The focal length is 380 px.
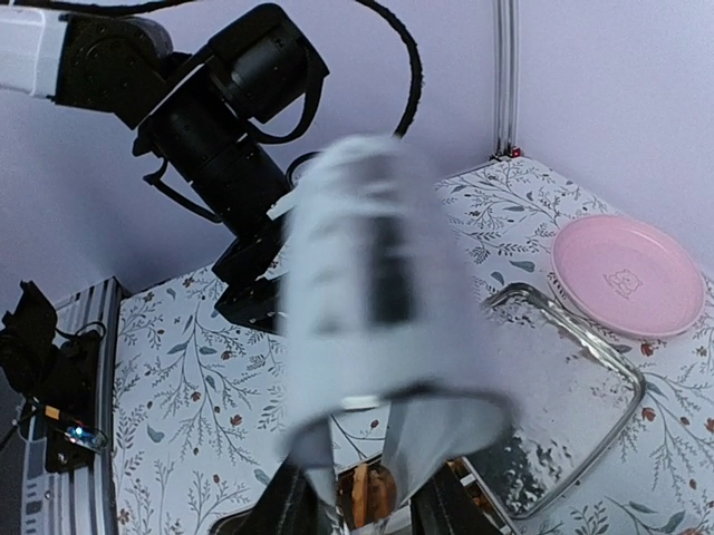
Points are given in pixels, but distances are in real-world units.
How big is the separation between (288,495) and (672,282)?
46.9 cm

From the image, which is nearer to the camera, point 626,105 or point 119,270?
point 626,105

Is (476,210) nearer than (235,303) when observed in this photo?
No

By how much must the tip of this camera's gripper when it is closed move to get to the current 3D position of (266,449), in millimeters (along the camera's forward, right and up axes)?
(203, -81, -108)

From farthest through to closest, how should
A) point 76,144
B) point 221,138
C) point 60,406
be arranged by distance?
point 76,144
point 60,406
point 221,138

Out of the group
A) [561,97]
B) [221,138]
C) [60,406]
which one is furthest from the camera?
[561,97]

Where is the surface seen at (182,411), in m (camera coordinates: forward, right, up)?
(0.332, -0.175, -0.146)

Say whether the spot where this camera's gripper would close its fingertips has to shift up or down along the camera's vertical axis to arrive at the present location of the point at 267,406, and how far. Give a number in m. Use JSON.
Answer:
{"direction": "down", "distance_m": 0.079}

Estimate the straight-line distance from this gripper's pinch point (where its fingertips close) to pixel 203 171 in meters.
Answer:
0.205

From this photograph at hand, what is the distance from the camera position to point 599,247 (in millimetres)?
405

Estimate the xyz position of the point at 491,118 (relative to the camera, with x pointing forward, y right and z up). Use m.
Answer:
(0.634, 0.244, 0.269)

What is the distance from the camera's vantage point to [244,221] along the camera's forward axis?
0.807 feet

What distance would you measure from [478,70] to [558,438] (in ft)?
1.857

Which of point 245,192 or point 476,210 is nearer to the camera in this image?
point 245,192

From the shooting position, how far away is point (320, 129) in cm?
52.9

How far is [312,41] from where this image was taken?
44.8 centimetres

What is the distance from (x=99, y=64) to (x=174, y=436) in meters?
0.318

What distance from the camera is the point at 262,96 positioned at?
21.6cm

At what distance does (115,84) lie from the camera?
0.568 feet

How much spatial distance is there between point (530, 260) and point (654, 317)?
164 millimetres

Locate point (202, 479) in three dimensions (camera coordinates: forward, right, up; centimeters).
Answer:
(27.6, -13.6, -18.7)

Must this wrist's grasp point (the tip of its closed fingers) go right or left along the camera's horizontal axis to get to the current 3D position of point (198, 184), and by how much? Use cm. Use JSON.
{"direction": "left", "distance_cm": 10.9}

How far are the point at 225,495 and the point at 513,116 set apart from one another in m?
0.707

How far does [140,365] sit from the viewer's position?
1.253ft

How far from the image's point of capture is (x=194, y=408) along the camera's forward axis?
33.4cm

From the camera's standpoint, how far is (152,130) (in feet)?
0.708

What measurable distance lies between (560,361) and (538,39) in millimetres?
494
